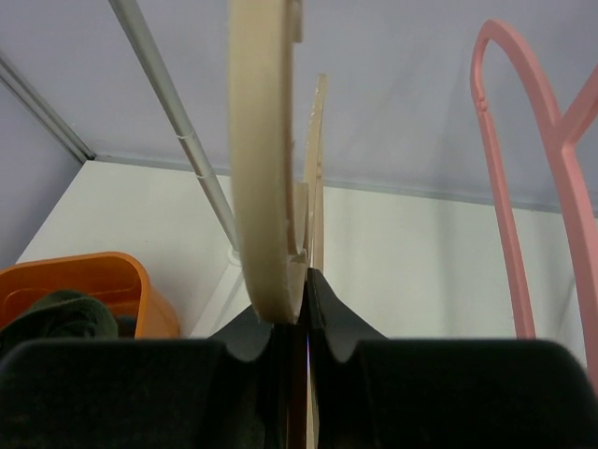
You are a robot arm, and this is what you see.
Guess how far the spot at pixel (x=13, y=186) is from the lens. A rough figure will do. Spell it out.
Seventy-six centimetres
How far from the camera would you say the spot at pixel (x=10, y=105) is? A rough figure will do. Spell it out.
Seventy-three centimetres
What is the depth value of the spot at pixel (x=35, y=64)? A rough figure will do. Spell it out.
Sixty-eight centimetres
